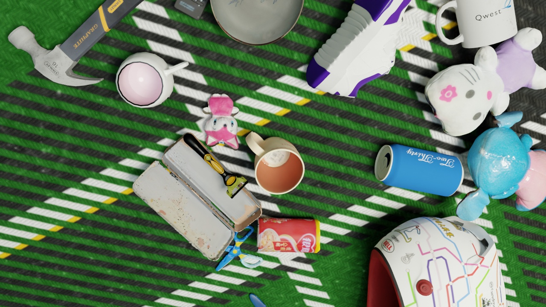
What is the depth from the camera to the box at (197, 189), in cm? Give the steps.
Opposite edges: (165, 149), (249, 225)
Actual size across the view: about 21.3 cm
Size in pixels = sqrt((249 - 165)^2 + (225 - 149)^2) = 113 px
Focal length: about 390 px
Distance from the camera = focal length * actual size / size in pixels = 390 * 21.3 / 113 = 73.5 cm
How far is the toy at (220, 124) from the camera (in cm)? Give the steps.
Opposite edges: (214, 93), (214, 145)
Actual size across the view: about 9.3 cm
Size in pixels = 145 - 93 = 52 px
Distance from the camera = focal length * actual size / size in pixels = 390 * 9.3 / 52 = 69.8 cm
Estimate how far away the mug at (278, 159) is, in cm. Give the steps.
Opposite edges: (275, 136), (275, 194)
Actual size across the view: about 10.3 cm
Size in pixels = 194 - 136 = 58 px
Distance from the camera = focal length * actual size / size in pixels = 390 * 10.3 / 58 = 69.3 cm
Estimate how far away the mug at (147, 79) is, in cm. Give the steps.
Opposite edges: (120, 64), (188, 64)
Actual size across the view: about 11.2 cm
Size in pixels = 188 - 120 = 68 px
Distance from the camera = focal length * actual size / size in pixels = 390 * 11.2 / 68 = 64.2 cm
